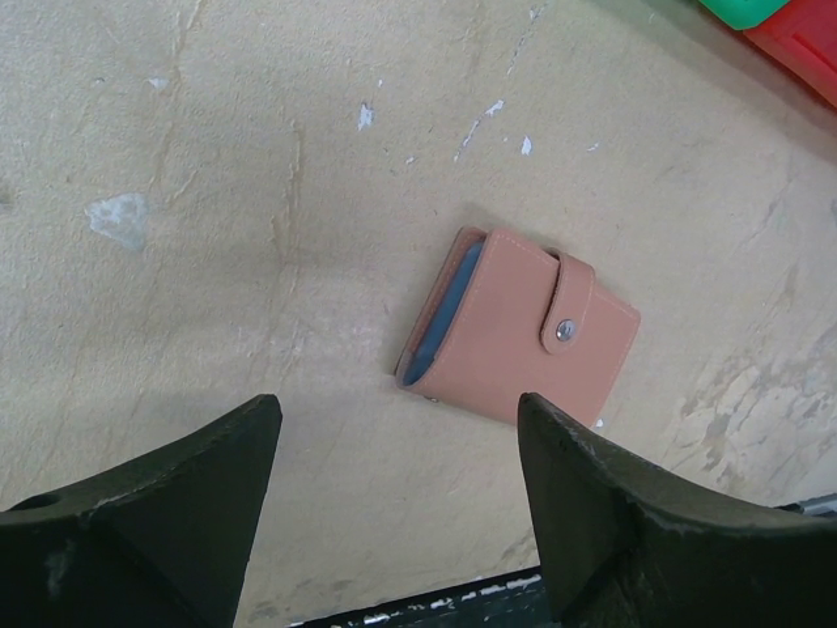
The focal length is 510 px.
the card holder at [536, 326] distance (gripper tips): 0.089 meters
the metal snap at [565, 332] lateral offset from jaws: 0.069 meters right
the metal snap at [565, 332] forward distance from tips along the gripper's axis: 0.060 meters
